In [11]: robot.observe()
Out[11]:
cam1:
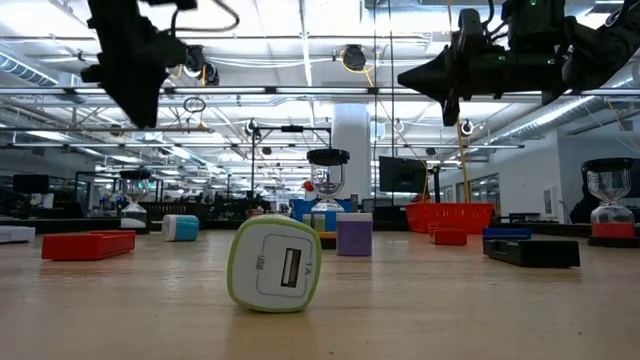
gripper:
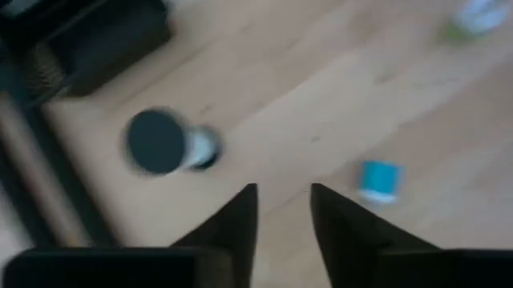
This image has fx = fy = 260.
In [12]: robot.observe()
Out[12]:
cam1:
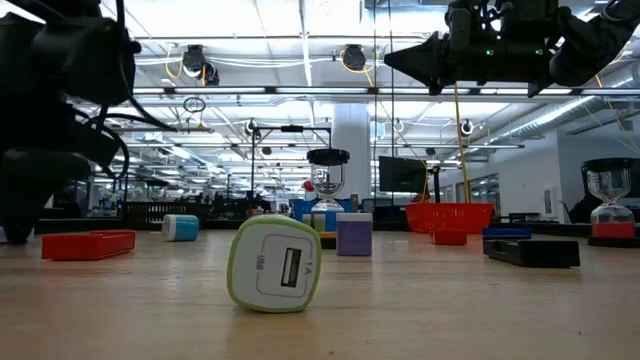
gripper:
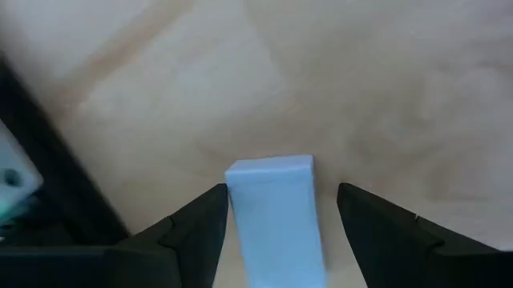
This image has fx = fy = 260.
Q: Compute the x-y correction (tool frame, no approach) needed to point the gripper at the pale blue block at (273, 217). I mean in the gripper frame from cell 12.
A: 4 millimeters to the left; 9 millimeters down
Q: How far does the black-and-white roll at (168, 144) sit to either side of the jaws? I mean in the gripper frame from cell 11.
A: 70 millimeters to the left
